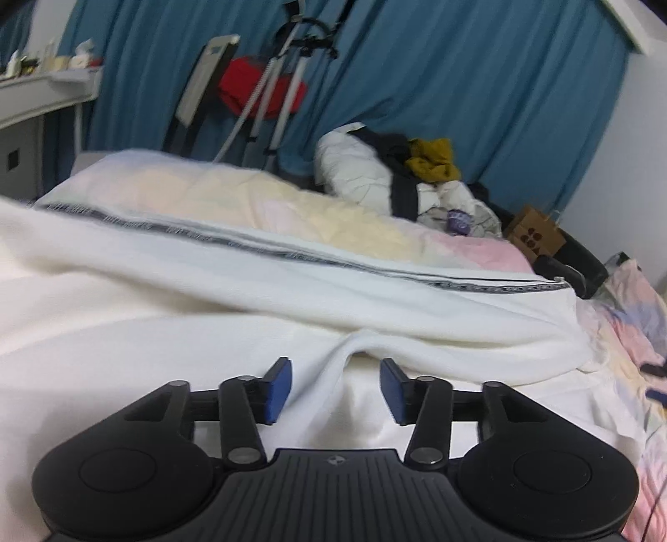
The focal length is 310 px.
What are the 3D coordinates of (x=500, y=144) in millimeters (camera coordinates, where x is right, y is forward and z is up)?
(900, 1426, 805)

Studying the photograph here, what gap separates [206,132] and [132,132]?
43.8 centimetres

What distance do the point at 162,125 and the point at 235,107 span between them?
41.3cm

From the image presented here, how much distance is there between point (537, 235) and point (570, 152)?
71.8 cm

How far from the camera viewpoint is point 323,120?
1.282m

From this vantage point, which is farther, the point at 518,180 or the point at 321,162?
the point at 518,180

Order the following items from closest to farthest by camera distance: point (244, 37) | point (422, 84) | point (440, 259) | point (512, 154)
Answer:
1. point (440, 259)
2. point (244, 37)
3. point (422, 84)
4. point (512, 154)

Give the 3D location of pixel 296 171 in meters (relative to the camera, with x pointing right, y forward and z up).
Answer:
(-0.177, 1.274, 0.508)

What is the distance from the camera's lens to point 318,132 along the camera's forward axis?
4.301 ft

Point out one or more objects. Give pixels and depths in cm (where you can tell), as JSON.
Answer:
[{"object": "brown paper bag", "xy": [536, 236], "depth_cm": 146.3}, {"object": "tripod", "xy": [297, 83], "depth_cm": 98.2}, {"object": "white garment", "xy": [234, 288]}, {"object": "white shelf", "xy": [38, 96]}, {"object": "black bag", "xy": [580, 267]}]

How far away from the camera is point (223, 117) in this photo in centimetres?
117.3

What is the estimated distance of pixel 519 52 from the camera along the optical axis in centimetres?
108.6

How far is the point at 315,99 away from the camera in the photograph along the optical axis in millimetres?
1223

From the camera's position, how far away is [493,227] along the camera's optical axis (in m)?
1.105

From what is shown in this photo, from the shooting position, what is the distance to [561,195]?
5.409 ft

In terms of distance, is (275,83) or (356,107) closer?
(275,83)

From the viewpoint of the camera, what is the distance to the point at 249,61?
39.19 inches

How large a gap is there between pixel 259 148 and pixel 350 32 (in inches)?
27.31
